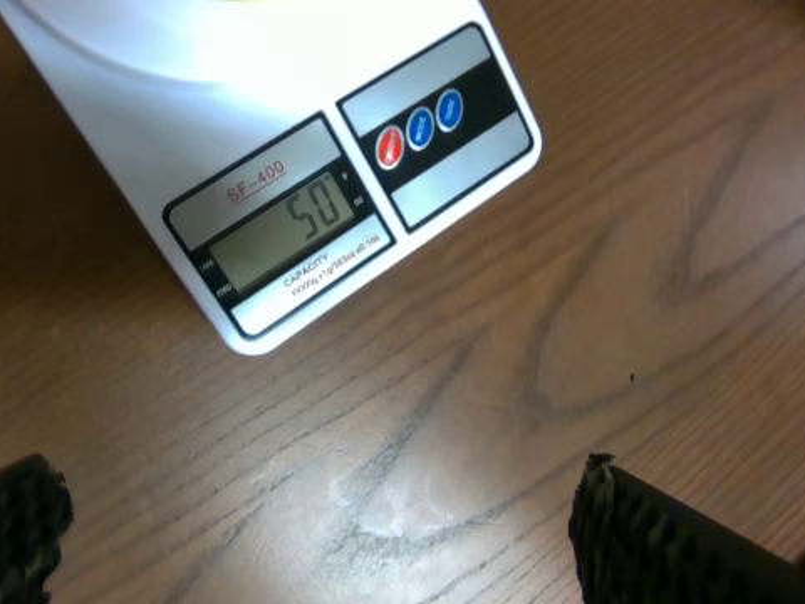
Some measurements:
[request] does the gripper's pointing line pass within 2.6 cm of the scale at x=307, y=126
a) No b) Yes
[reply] a) No
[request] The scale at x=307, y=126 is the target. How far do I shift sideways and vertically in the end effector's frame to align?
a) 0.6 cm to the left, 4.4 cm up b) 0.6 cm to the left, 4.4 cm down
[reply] a) 0.6 cm to the left, 4.4 cm up
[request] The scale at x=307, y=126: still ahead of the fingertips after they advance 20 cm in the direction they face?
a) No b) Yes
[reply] a) No
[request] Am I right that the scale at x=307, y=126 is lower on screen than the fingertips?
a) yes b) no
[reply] b) no
